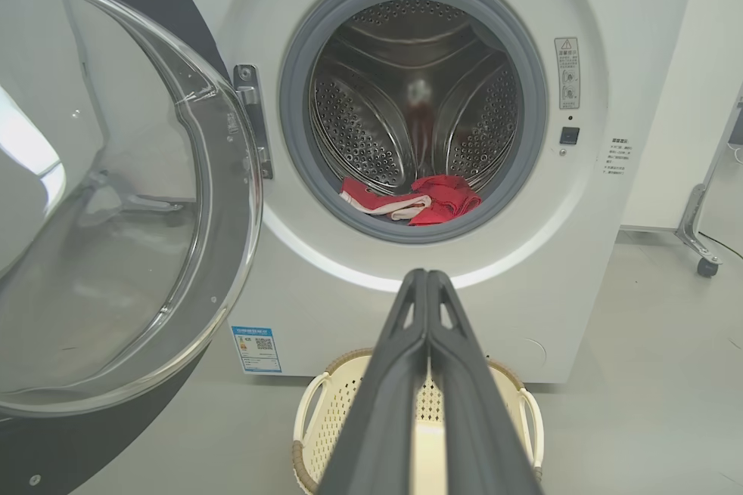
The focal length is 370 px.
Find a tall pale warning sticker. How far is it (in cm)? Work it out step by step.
Position in the image: (567, 44)
Edge pixels: (566, 38), (571, 108)
Size in pixels = √((571 - 566)² + (108 - 38)²) = 70 px
Physical size ≈ 7.9 cm
Depth = focal length × physical size / size in pixels = 370 × 7.9 / 70 = 41.8 cm
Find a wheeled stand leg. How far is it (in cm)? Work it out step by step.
Position in the image: (708, 263)
Edge pixels: (688, 201), (705, 276)
Size in pixels = √((705 - 688)² + (276 - 201)²) = 77 px
Physical size ≈ 24.5 cm
Depth = focal length × physical size / size in pixels = 370 × 24.5 / 77 = 117.7 cm
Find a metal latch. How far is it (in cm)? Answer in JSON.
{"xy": [244, 72], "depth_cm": 43.7}
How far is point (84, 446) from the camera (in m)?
0.264
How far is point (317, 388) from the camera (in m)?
0.485
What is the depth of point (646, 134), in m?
0.444
